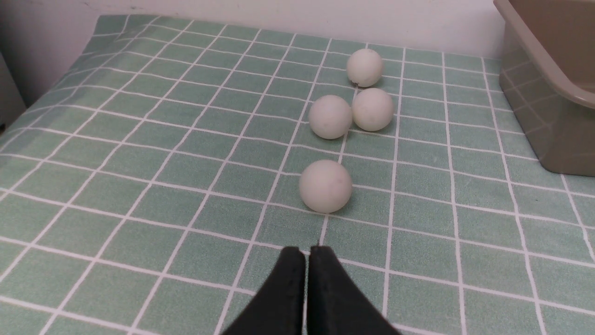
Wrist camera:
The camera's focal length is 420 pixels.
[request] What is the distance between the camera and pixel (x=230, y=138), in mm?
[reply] Pixel (x=230, y=138) sits about 391 mm away.
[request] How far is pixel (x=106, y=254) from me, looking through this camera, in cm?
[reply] 28.9 cm.
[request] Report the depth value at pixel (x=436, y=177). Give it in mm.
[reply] Looks like 365 mm.
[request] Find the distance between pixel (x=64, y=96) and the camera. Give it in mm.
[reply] Depth: 433 mm.
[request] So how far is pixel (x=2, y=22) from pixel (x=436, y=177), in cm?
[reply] I get 68.4 cm.
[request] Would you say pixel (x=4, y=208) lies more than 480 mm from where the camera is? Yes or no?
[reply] No.
